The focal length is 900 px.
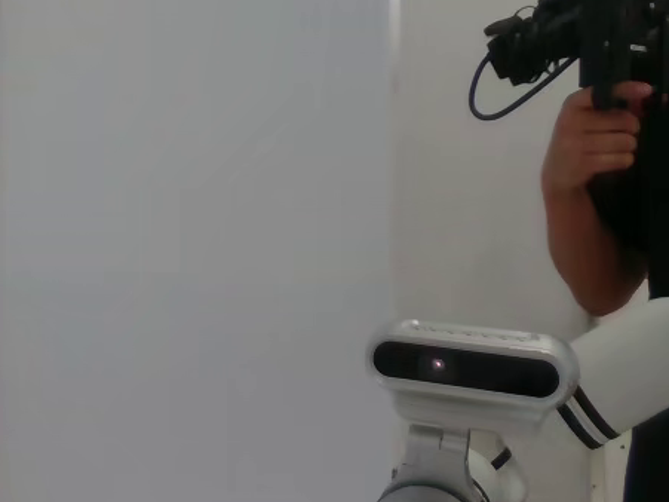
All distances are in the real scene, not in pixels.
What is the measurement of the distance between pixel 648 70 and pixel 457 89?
883mm

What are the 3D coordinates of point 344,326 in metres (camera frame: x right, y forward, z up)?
(0.009, 0.791, -0.066)

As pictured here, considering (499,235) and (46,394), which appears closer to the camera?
(46,394)

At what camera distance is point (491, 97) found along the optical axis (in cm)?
174.6

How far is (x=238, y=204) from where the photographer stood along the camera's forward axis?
2.671 feet

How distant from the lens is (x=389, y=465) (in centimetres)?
77.3

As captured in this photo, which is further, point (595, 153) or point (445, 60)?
point (445, 60)

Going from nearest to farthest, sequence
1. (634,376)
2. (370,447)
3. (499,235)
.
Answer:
1. (634,376)
2. (370,447)
3. (499,235)

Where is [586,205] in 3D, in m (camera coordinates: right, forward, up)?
(0.253, 0.929, 0.045)

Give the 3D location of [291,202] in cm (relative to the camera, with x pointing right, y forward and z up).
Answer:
(-3.9, 80.9, 4.3)

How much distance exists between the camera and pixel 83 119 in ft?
2.758

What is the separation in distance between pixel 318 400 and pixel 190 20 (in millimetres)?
368

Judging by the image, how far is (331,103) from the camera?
81.5 cm

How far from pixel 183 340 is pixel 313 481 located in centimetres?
17.0

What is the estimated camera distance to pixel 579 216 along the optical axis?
935 mm

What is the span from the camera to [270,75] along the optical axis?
823 mm

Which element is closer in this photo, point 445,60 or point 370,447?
point 370,447

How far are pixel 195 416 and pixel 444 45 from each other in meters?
1.175

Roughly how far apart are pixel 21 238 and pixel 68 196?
6.1cm

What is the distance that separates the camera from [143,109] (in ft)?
2.735

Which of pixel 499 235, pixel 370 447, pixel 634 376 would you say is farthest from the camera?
pixel 499 235

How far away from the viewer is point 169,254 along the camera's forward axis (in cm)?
81.7

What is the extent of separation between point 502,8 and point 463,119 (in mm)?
248
